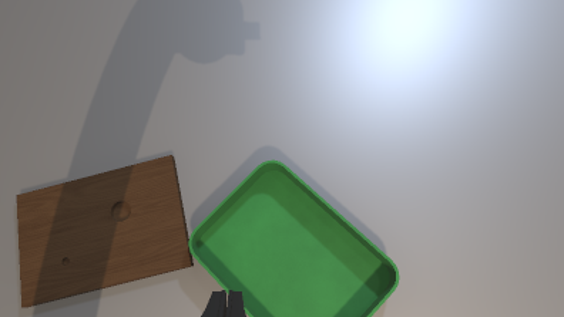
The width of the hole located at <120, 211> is 2.3 centimeters.
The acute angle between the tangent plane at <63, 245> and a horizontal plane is 0 deg.
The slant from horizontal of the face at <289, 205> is 0 deg.
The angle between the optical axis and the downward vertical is 19 deg.
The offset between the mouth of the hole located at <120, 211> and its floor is 0.7 centimeters.
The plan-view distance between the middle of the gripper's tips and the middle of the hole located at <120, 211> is 19.2 centimeters.
